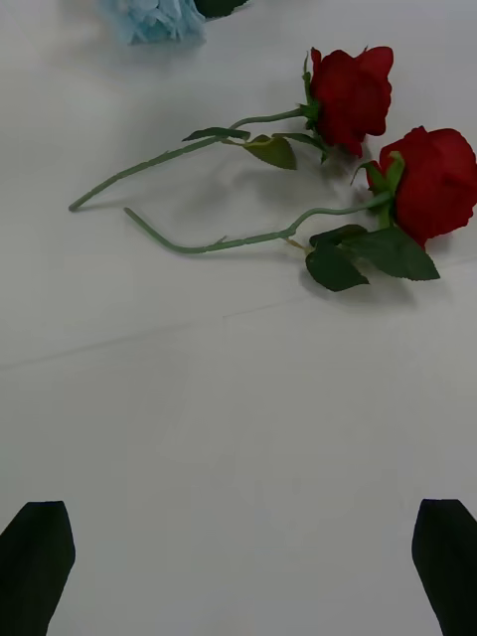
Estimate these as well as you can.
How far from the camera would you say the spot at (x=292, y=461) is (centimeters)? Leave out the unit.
27.8
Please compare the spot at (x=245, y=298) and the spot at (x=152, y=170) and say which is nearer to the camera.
spot at (x=245, y=298)
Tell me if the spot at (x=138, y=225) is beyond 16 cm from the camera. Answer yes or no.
yes
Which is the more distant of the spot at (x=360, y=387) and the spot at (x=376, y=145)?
spot at (x=376, y=145)
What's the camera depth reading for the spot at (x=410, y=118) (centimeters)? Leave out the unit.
36.7
